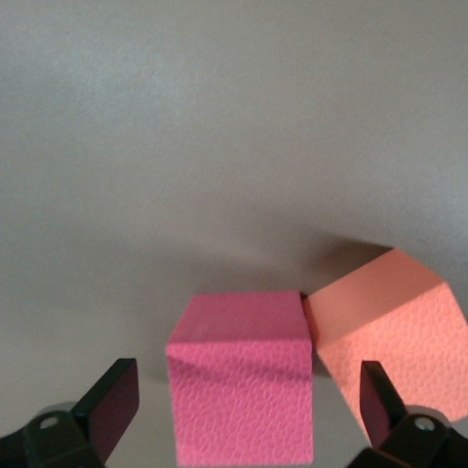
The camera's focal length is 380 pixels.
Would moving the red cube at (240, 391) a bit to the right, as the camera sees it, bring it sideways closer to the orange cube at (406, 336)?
yes
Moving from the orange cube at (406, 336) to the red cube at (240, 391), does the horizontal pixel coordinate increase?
no
